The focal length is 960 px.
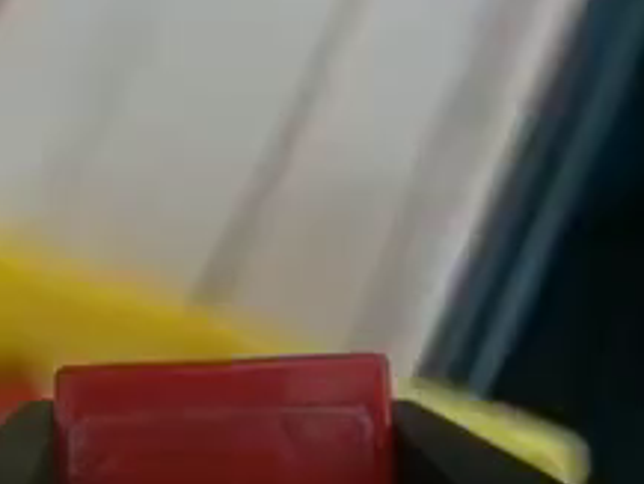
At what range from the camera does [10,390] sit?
0.671 feet

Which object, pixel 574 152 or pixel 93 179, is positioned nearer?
pixel 93 179

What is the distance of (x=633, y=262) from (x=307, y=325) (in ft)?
1.32

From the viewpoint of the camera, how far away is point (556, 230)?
0.916ft

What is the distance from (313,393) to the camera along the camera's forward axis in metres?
0.10

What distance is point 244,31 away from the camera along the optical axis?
0.23 metres

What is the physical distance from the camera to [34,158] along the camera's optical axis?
8.21 inches

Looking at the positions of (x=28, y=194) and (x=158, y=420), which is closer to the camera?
(x=158, y=420)

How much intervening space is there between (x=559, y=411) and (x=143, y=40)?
43.3 cm

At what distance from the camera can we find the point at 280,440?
0.09 metres

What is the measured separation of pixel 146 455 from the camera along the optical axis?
0.300 ft

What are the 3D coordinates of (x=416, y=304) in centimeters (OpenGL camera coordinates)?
(2.4, -1.7, -26.6)

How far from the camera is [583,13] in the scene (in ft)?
0.91

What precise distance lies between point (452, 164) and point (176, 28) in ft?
0.28

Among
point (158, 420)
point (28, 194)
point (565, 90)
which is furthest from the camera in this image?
point (565, 90)

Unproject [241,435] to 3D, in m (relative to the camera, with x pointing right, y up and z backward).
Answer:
(-0.008, -0.019, -0.093)

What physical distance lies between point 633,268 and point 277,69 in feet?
1.39

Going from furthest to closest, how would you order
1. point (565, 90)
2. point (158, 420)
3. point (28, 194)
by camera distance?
point (565, 90)
point (28, 194)
point (158, 420)

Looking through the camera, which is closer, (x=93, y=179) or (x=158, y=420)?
(x=158, y=420)

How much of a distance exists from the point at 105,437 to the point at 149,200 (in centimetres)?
13.7

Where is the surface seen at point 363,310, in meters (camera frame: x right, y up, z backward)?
(0.010, -0.018, -0.257)

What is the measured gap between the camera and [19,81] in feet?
0.67

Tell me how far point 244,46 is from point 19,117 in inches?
2.25
